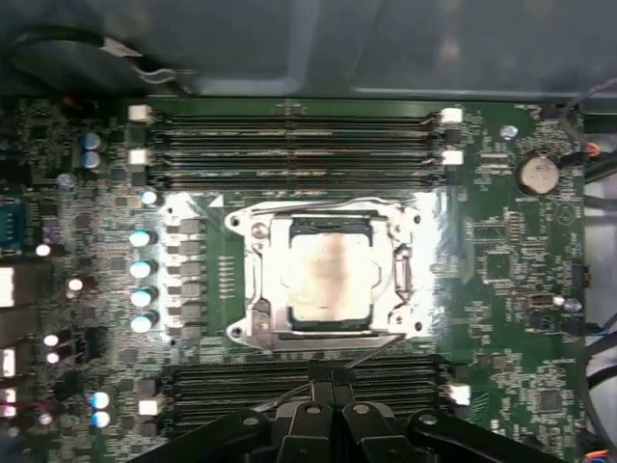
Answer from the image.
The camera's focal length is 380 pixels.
From the lens, the cpu at (328, 278) is about 19 cm away.
The distance from the camera to the surface at (422, 344) comes out to 20 cm.
The camera is separated from the surface at (407, 288) by 20 cm.
In camera coordinates, the surface at (509, 200) has a depth of 21 cm.
From the look of it, the surface at (134, 61) is 16 cm from the camera.
